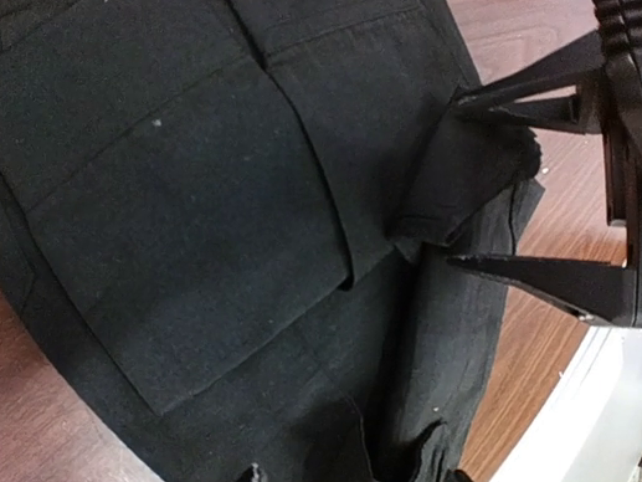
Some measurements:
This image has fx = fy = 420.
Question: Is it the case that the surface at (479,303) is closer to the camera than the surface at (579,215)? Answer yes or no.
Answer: Yes

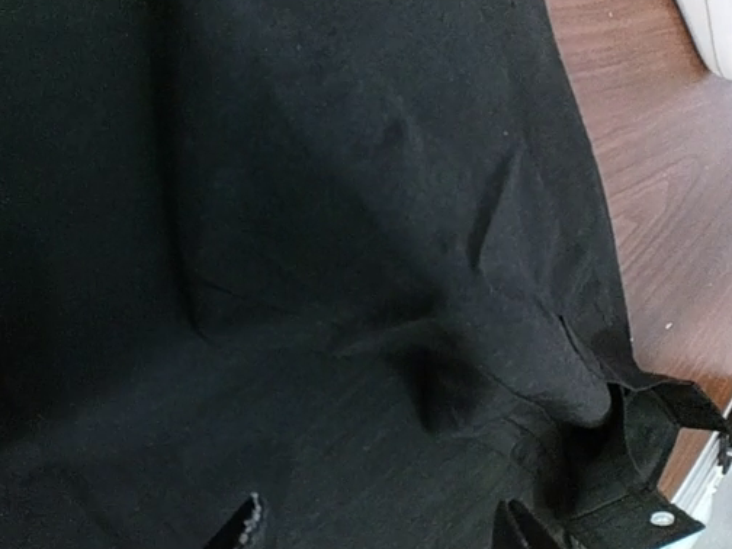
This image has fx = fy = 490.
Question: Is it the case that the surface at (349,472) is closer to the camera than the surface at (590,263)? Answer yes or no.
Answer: Yes

